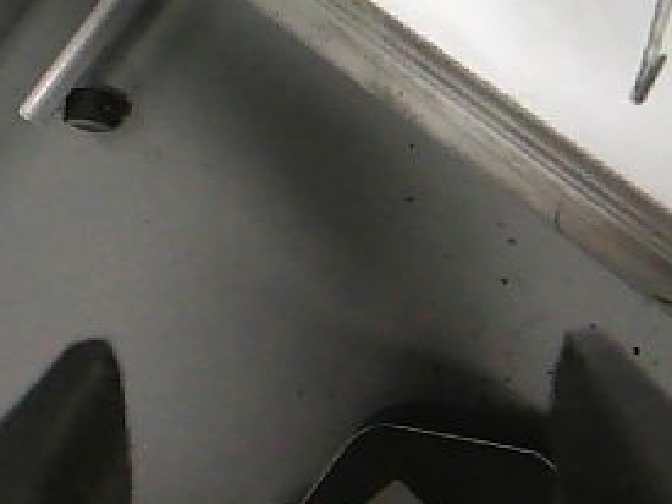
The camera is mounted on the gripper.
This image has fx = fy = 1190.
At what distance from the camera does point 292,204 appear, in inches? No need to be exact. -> 52 inches.
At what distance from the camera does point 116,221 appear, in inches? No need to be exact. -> 56 inches.
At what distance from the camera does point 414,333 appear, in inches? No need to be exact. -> 49 inches.
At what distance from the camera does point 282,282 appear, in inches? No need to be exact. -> 52 inches.
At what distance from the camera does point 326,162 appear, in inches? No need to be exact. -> 51 inches.
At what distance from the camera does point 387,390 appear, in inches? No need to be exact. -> 49 inches.
